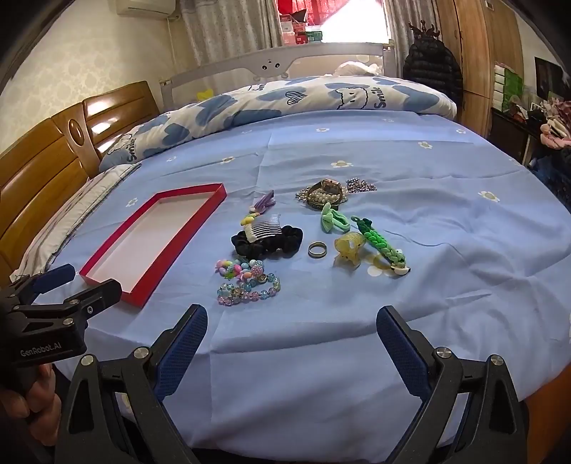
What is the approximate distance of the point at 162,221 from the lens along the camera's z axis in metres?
0.398

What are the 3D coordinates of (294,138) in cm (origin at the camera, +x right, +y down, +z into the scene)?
(1.2, -33.4, 63.6)

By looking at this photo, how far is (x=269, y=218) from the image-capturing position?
341mm

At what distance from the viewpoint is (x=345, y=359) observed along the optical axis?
16.0cm

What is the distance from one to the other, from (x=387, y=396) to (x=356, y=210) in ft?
0.843

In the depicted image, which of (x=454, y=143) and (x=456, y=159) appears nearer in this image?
(x=456, y=159)

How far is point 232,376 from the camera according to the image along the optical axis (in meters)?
0.160

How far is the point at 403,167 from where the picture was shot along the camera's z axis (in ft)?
1.366

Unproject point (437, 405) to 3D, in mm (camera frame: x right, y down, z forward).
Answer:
(43, 47, 40)

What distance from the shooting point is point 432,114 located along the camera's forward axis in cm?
81.0

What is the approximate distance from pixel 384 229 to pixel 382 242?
0.210ft

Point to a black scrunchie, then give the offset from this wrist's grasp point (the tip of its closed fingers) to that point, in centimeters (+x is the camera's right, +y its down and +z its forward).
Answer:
(267, 241), offset (-2.9, -4.1, 13.9)

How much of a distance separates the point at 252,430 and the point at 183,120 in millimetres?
1154

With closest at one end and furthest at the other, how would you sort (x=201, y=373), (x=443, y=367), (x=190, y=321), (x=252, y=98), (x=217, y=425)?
(x=443, y=367) → (x=190, y=321) → (x=217, y=425) → (x=201, y=373) → (x=252, y=98)

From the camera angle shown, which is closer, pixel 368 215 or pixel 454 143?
pixel 368 215

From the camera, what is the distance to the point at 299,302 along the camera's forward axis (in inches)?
8.40

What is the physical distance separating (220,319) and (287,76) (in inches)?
67.86

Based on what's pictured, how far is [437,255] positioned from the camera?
206 mm

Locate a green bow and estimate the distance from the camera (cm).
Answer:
[332, 217], 28.7 cm

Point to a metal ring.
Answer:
(316,249)
